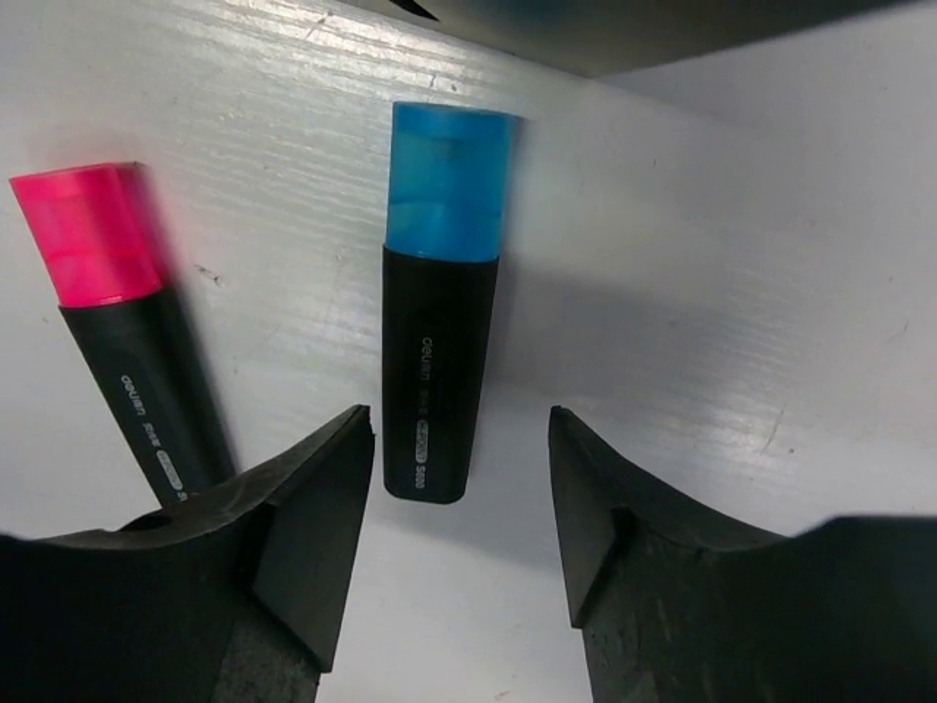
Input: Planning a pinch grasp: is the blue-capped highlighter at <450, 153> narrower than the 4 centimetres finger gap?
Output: yep
